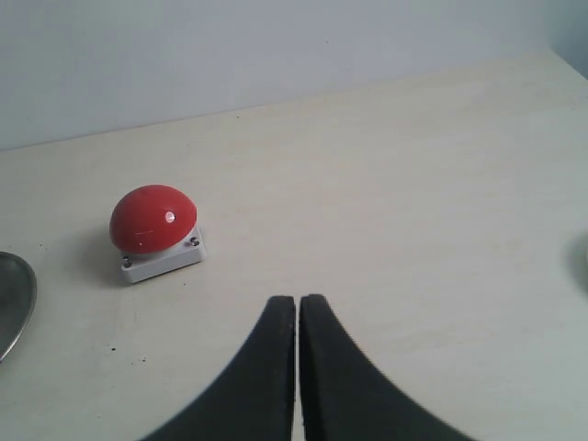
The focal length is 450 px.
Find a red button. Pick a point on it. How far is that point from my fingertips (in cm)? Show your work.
Where the fingertips would meet: pixel (298, 329), depth ~ 12.0 cm
Red button: pixel (153, 216), depth ~ 44.5 cm
Ahead = object depth - fingertip depth = 44.5 - 12.0 = 32.5 cm
Right of the fingertips ~ -13.8 cm
Down from the fingertips ~ -2.0 cm
Total distance = sqrt(ahead**2 + right**2 + down**2) = sqrt(32.5**2 + (-13.8)**2 + (-2.0)**2) = 35.4 cm
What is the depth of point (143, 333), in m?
0.426
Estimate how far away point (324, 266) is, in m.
0.452
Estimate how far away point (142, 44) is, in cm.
62.4
